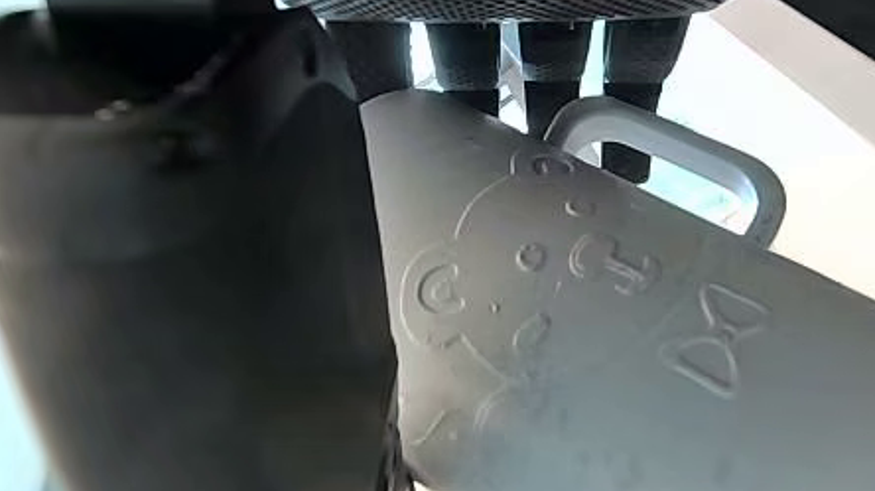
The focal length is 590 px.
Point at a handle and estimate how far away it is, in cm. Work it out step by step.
Position in the image: (590, 119)
Edges: (567, 109), (783, 214)
Span in pixels = sqrt((783 - 567)^2 + (214 - 109)^2) = 240 px
Real span ≈ 5.2 cm
Distance = focal length * real span / span in pixels = 590 * 5.2 / 240 = 12.8 cm
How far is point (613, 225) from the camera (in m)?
0.09
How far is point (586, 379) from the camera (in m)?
0.08
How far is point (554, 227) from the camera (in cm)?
9.2
